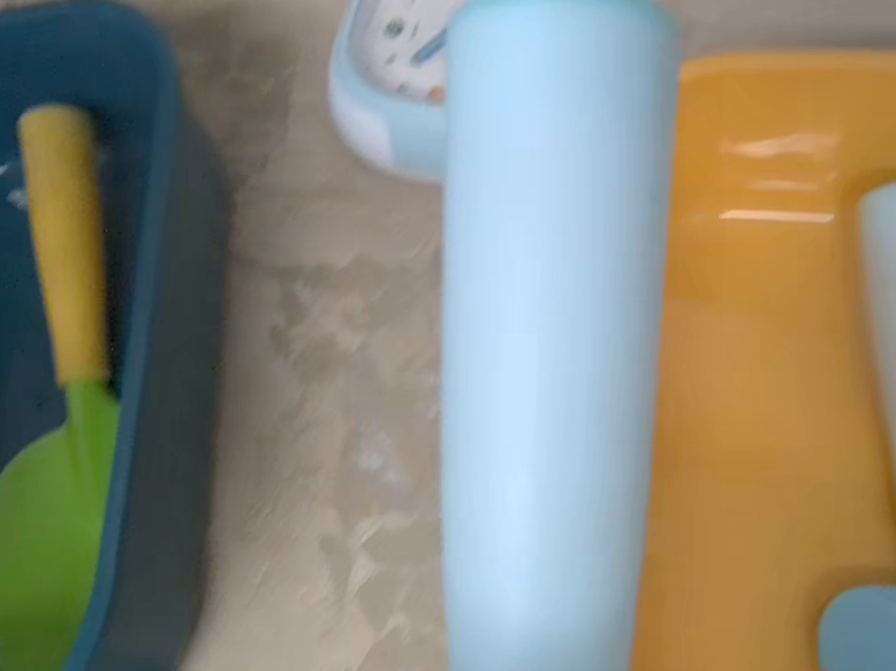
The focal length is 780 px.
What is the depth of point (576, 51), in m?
0.068
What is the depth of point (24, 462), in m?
0.293
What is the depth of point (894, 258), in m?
0.243
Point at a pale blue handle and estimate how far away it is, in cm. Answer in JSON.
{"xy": [566, 52], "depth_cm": 6.8}
